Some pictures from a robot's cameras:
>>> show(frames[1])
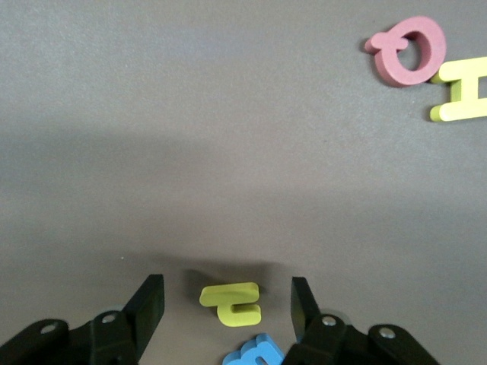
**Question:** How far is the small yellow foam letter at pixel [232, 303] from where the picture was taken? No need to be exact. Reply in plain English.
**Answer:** I'd estimate 16 centimetres.

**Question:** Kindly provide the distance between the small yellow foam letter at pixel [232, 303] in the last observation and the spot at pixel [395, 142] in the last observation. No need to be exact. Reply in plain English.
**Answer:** Roughly 13 centimetres.

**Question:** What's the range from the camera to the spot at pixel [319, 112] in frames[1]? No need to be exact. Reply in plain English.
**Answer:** Maybe 16 centimetres.

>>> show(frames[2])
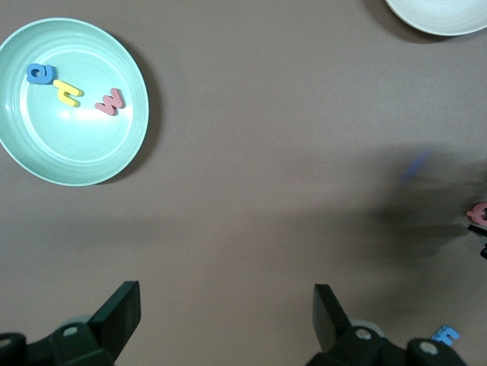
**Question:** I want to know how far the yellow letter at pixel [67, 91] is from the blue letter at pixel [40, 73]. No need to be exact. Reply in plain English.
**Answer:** Close to 4 centimetres.

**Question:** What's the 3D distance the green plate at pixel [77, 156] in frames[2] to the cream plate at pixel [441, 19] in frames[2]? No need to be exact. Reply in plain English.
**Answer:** The distance is about 49 centimetres.

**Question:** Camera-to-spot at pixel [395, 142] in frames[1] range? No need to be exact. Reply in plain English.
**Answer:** It's about 16 centimetres away.

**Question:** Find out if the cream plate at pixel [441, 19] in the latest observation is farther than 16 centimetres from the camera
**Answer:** yes

